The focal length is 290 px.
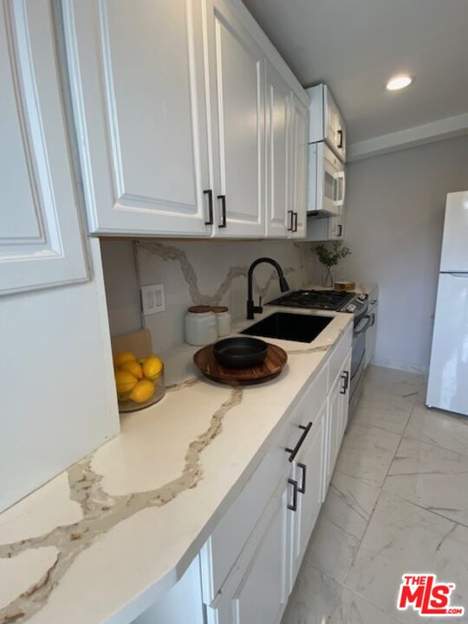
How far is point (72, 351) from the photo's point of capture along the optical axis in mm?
573

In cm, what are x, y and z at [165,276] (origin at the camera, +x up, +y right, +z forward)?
(14, -28, 118)

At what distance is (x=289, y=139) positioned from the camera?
139cm

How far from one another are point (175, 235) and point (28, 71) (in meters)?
0.39

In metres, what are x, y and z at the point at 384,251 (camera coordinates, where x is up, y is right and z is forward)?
(0.63, 1.56, 3.00)

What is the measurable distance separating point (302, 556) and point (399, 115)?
9.20ft

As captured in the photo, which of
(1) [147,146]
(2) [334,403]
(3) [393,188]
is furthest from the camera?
(3) [393,188]

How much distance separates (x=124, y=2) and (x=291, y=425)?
107cm

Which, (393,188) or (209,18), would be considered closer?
(209,18)

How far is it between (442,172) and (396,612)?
3.11 meters

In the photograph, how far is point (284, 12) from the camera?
115 centimetres

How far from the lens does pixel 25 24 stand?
0.45 meters

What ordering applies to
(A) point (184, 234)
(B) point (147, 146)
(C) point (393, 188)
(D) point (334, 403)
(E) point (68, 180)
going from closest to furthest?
(E) point (68, 180) → (B) point (147, 146) → (A) point (184, 234) → (D) point (334, 403) → (C) point (393, 188)

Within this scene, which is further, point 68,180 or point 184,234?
point 184,234

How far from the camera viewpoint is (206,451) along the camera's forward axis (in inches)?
24.3

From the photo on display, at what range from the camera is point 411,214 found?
2809mm

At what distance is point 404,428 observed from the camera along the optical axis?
7.00ft

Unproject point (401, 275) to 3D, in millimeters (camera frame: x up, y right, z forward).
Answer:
(377, 1717, 2957)

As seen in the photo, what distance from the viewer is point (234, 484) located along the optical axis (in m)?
0.54

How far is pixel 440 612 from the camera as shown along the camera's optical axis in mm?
1071

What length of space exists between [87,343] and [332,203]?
6.42 feet

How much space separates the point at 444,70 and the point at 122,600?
2.51 metres

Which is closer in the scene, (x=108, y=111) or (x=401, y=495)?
(x=108, y=111)
